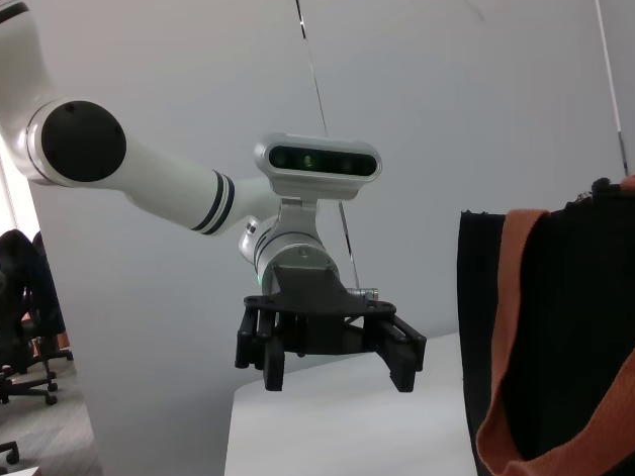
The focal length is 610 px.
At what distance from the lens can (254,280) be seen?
0.84 meters

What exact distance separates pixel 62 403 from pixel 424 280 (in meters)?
3.04

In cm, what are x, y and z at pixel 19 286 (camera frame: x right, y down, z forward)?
(-172.2, 28.1, 359.2)

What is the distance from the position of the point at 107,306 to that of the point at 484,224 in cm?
61.3

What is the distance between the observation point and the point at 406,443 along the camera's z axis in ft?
1.80

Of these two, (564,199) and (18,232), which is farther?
(18,232)

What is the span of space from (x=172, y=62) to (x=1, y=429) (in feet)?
9.67

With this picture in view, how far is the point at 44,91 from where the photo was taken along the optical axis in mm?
453

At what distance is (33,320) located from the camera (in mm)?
3908

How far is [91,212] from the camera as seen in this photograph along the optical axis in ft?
2.69

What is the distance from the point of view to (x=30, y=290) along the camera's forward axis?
12.217ft

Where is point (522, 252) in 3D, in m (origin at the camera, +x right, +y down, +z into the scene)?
(0.112, 0.008, 0.336)

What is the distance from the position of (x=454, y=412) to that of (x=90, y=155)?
401mm

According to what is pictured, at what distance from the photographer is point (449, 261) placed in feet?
2.83

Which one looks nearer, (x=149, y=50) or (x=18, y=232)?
(x=149, y=50)

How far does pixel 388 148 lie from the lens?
0.85 m

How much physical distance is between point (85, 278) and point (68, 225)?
7.3 cm

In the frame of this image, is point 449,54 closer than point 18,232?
Yes

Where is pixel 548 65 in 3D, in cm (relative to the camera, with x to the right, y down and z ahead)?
(31.8, -23.8, 85.0)

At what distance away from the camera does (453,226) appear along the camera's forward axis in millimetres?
861

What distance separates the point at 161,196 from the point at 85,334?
1.328 ft
